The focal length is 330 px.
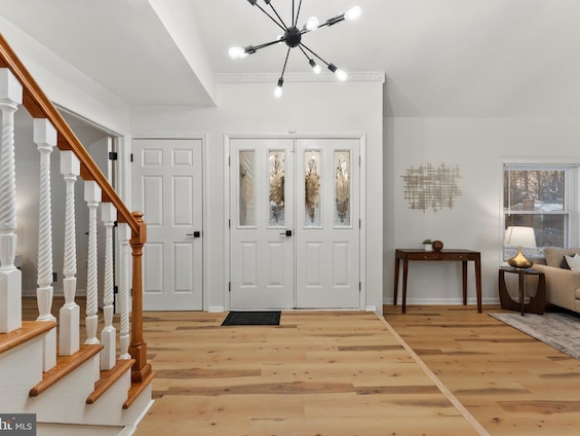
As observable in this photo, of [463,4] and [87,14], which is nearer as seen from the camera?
[87,14]

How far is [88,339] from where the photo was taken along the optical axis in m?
1.48

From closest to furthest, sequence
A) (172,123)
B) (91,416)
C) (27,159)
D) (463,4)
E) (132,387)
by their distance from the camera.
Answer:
(91,416) < (132,387) < (463,4) < (172,123) < (27,159)

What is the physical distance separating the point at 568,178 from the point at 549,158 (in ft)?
1.50

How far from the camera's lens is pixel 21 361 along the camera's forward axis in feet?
3.48

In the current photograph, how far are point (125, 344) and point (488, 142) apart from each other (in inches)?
189

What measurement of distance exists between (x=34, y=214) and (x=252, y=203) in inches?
131

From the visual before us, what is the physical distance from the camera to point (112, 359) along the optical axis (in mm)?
1669

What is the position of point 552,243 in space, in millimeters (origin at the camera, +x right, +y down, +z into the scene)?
(3696, 354, 4632)

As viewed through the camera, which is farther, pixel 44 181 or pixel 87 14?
pixel 87 14

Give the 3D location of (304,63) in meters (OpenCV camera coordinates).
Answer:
(0.16, -1.69, 3.63)

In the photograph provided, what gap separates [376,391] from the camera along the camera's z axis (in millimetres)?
2126

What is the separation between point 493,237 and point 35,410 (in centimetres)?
497

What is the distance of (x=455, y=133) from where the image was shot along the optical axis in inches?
177

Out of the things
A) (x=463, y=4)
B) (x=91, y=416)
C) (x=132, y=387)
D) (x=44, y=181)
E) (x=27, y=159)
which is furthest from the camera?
(x=27, y=159)

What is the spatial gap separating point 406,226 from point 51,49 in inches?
164

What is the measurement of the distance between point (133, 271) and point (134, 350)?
449 mm

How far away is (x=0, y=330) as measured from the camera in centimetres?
105

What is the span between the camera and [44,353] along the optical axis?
123 cm

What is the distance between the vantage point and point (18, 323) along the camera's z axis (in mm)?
1100

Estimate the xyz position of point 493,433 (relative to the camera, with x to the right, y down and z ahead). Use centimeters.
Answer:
(113, 119, 183)

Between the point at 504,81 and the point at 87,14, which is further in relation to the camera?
the point at 504,81

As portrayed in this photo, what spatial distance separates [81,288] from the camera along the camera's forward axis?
16.0ft
